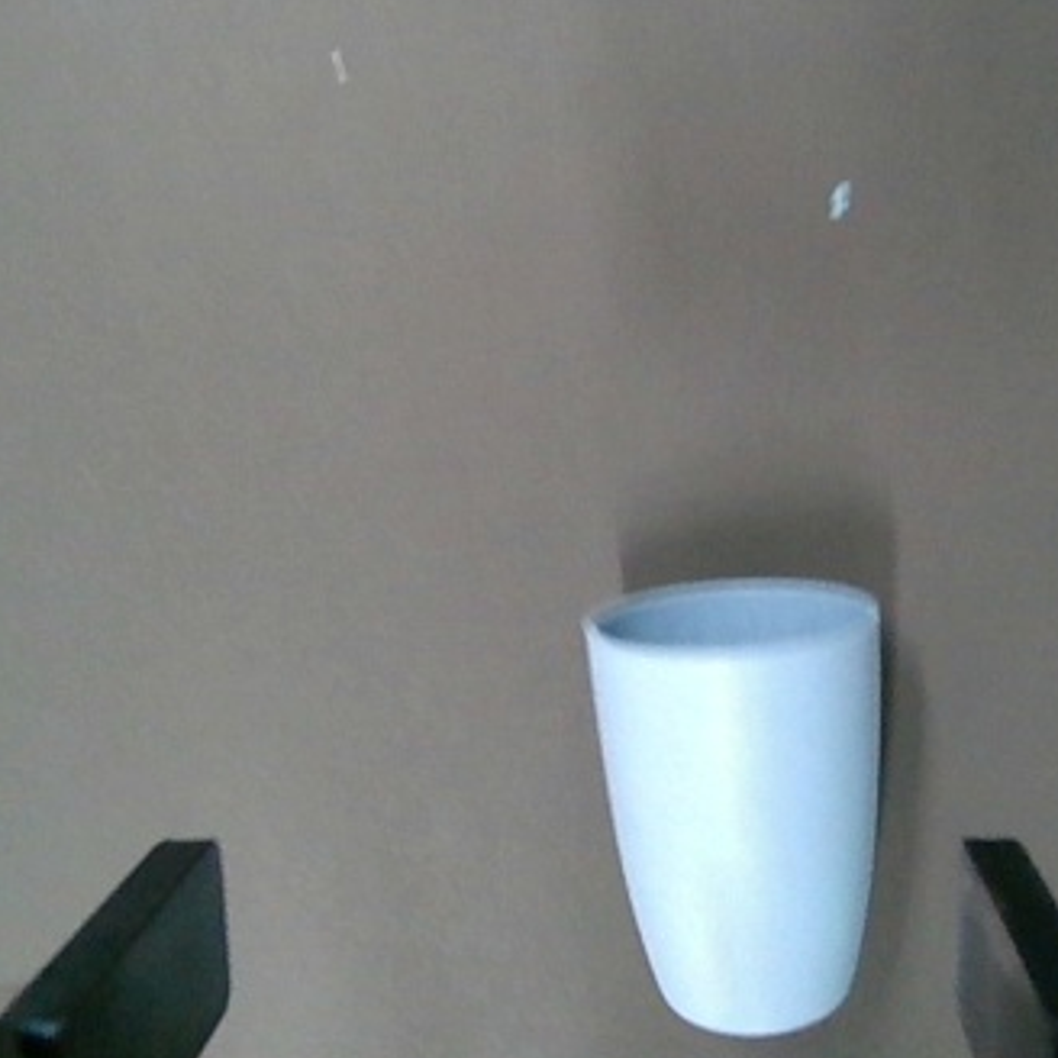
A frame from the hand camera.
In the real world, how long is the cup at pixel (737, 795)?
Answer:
0.124 metres.
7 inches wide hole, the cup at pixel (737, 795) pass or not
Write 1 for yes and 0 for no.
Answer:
1
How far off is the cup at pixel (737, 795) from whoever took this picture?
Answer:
0.316 metres.
